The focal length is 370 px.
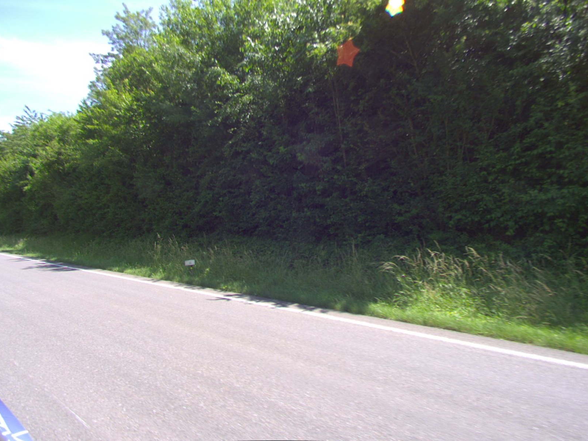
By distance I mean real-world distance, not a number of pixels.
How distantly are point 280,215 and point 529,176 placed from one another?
7470 mm

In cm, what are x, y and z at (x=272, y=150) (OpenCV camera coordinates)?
(-80, -249, 1330)

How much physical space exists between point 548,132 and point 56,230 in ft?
112

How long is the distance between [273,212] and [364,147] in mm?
4103

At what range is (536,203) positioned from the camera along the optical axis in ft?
28.6

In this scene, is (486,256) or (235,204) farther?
(235,204)

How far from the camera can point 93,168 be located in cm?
2007

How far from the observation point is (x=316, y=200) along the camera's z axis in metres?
11.6

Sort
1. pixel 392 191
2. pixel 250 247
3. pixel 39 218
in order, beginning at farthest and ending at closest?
pixel 39 218 > pixel 250 247 > pixel 392 191

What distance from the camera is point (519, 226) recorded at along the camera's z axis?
28.4 ft

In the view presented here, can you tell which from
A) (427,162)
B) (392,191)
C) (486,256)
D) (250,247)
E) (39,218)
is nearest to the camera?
(486,256)

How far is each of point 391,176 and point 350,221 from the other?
185cm

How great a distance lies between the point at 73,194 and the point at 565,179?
88.4ft

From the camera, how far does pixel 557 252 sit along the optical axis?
26.9 feet

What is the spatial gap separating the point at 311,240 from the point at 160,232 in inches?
325

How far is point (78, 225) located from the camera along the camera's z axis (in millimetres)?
26337

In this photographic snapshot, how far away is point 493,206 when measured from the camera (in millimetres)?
9027

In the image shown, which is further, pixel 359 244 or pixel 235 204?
pixel 235 204

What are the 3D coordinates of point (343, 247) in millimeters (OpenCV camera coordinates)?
(1582, 838, 11878)

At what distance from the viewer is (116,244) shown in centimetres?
2086

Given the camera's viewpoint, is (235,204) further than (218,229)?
No

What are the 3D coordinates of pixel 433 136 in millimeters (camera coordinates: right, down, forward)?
(3961, -2330, 10608)

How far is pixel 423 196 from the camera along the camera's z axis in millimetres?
10468
